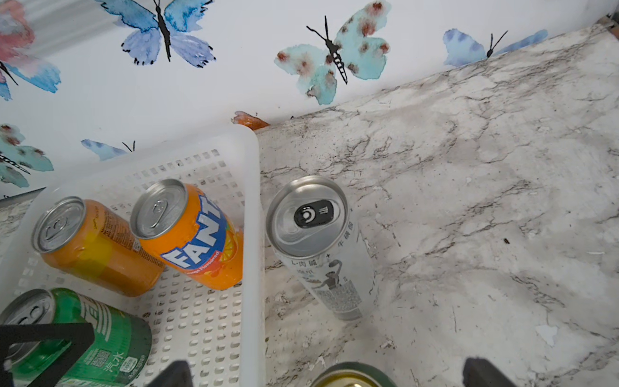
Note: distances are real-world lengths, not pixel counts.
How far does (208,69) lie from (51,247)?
258 millimetres

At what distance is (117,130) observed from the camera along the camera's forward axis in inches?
19.25

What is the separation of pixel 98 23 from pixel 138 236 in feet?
0.89

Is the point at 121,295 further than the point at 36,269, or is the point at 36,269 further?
the point at 121,295

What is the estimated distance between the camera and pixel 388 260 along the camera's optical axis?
0.31 metres

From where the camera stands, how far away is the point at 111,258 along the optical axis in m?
0.31

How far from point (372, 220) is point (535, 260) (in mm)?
151

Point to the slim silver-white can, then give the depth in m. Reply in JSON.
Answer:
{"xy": [321, 243], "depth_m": 0.182}

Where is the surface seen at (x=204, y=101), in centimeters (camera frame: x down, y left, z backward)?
(-12.1, 14.7, -45.7)

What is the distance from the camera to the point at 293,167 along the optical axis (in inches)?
16.31

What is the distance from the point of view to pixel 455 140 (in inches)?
14.31

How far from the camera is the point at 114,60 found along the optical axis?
0.41 m

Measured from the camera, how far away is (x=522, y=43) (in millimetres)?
412

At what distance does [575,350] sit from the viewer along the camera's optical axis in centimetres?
23.4

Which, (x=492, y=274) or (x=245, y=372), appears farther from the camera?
(x=492, y=274)

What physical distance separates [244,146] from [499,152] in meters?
0.27

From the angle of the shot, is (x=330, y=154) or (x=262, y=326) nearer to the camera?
(x=262, y=326)

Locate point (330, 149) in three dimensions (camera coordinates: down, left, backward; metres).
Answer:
(-0.052, -0.029, -0.412)
